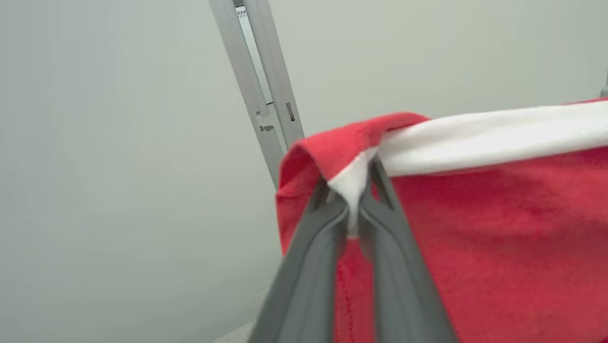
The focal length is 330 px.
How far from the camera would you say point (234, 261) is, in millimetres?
641
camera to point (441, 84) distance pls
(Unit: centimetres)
63.8
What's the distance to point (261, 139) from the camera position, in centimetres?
57.1
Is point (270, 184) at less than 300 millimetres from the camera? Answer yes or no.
no
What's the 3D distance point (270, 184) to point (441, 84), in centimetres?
39.6
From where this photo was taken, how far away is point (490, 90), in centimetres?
68.2
